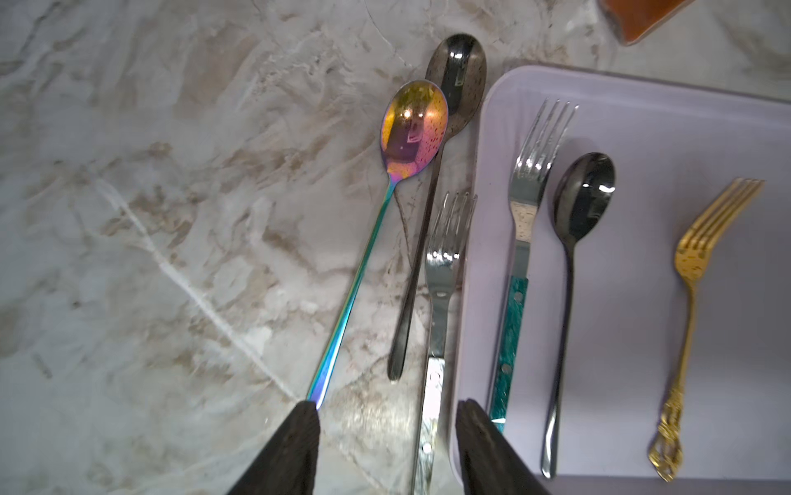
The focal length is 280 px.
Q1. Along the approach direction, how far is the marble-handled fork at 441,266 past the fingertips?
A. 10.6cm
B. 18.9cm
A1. A

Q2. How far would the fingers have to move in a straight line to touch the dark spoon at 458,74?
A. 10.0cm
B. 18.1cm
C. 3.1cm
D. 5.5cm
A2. B

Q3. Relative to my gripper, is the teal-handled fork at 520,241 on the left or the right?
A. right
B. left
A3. A

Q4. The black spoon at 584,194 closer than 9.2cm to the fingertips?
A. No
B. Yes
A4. A

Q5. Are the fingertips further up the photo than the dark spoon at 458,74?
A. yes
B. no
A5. B

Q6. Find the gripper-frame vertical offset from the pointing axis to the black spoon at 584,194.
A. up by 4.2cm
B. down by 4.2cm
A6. A

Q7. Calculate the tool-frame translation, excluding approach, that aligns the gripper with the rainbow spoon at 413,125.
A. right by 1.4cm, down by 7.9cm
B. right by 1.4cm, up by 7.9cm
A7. B

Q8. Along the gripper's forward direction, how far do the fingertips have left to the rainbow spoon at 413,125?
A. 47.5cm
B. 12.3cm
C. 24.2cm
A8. B

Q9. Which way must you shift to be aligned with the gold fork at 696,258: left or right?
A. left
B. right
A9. B

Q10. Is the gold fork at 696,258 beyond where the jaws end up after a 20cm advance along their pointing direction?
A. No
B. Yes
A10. A

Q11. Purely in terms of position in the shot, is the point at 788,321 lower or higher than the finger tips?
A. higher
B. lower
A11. A

